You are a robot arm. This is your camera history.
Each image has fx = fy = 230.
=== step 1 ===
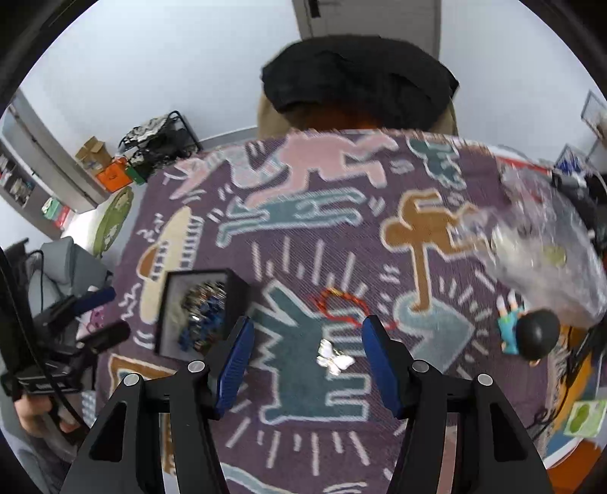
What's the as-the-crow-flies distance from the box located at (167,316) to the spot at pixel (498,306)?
Straight-line distance, the box located at (167,316) to the spot at pixel (498,306): 44.1 cm.
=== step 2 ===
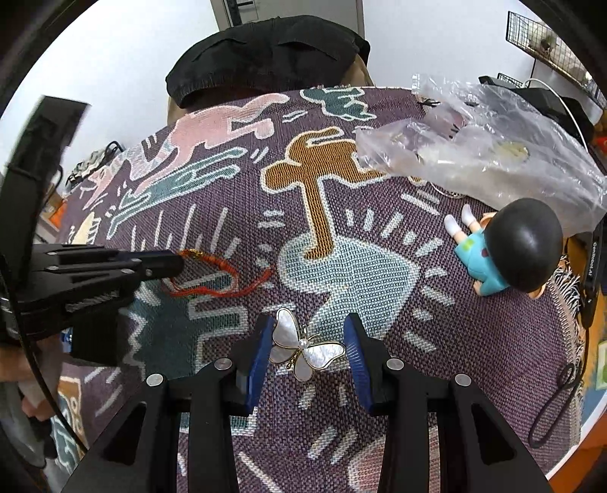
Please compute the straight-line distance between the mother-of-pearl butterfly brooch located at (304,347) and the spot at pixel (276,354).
Straight-line distance, the mother-of-pearl butterfly brooch located at (304,347) to the spot at pixel (276,354): 2.1 cm.
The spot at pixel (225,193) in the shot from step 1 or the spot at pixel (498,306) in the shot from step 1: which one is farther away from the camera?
Checking the spot at pixel (225,193) in the shot from step 1 against the spot at pixel (498,306) in the shot from step 1, the farther from the camera turns out to be the spot at pixel (225,193) in the shot from step 1.
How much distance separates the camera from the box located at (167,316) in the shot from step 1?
From where the picture was taken, the box located at (167,316) in the shot from step 1 is about 26.3 cm away.
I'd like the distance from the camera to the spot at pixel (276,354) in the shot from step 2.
Seen from the camera, the spot at pixel (276,354) in the shot from step 2 lies at a depth of 15.5 cm.
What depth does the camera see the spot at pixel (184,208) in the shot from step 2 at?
The distance from the camera to the spot at pixel (184,208) in the shot from step 2 comes out to 24.0 cm.
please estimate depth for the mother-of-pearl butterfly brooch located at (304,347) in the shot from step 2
The z-distance from the camera to the mother-of-pearl butterfly brooch located at (304,347) in the shot from step 2 is 15.5 cm.
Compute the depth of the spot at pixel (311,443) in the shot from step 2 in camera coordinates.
The estimated depth of the spot at pixel (311,443) in the shot from step 2 from the camera is 11.6 cm.
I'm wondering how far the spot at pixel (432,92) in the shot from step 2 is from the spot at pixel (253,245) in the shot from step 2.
Measured point to point, the spot at pixel (253,245) in the shot from step 2 and the spot at pixel (432,92) in the shot from step 2 are 26.7 cm apart.
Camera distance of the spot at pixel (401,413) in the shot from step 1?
From where the picture was taken, the spot at pixel (401,413) in the shot from step 1 is about 6.0 cm away.
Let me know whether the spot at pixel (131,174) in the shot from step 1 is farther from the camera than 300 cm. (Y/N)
N
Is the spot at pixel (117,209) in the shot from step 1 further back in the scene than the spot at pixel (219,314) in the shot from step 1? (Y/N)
Y
